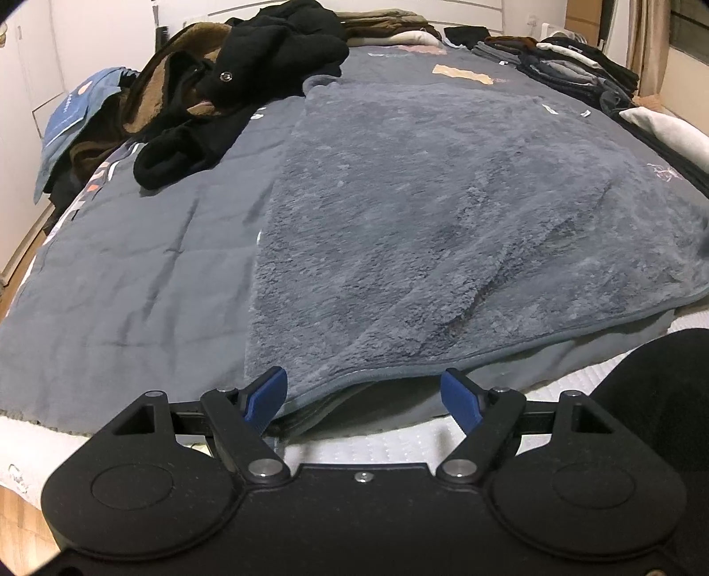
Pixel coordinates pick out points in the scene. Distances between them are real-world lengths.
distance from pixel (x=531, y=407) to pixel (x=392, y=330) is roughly 11.1 cm
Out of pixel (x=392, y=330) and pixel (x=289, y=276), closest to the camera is pixel (x=392, y=330).
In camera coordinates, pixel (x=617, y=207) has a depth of 28.9 cm.
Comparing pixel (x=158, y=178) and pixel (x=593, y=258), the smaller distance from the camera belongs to pixel (x=593, y=258).
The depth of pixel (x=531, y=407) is 9.2 cm.
